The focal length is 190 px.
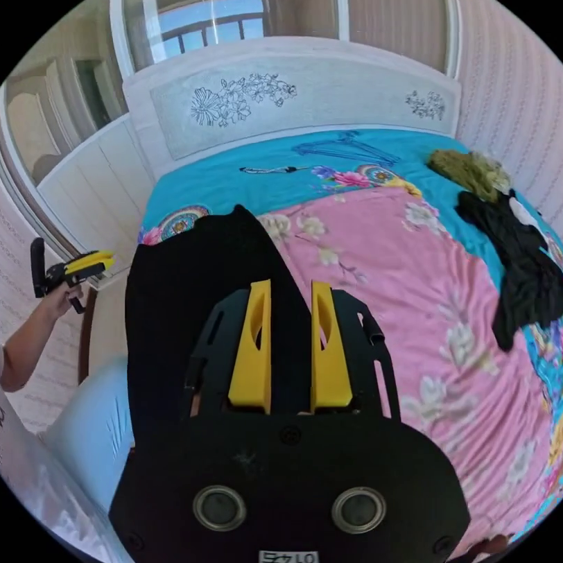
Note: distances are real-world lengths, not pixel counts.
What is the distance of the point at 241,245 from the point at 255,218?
8.7 cm

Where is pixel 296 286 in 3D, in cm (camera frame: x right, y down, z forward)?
(2.8, 1.0, 36.2)

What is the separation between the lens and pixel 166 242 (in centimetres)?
48.4

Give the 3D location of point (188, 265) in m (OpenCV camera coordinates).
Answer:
(-0.217, -0.038, 0.425)

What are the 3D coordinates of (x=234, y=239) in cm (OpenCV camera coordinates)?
(-11.1, -9.9, 44.8)

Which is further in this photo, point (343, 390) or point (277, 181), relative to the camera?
point (277, 181)

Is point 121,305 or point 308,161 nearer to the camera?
point 308,161

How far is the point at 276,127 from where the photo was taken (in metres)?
0.707

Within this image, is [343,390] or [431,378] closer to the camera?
[343,390]

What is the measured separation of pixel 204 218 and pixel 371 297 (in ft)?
1.564

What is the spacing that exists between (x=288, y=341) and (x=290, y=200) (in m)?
0.394

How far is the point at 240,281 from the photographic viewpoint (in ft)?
1.260

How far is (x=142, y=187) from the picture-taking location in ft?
2.879

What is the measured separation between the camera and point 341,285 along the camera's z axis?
35.6 centimetres

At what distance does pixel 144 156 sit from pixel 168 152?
0.386 feet

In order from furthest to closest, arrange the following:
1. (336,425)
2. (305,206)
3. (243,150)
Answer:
(243,150), (305,206), (336,425)

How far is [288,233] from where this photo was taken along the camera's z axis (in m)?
0.450

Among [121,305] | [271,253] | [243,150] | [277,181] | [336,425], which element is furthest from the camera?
[121,305]

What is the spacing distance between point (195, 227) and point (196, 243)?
0.249 feet

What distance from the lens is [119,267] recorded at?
1.222 m

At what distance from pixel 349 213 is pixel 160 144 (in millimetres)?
819

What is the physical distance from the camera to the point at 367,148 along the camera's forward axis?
2.277 ft

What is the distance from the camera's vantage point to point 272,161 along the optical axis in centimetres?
67.7
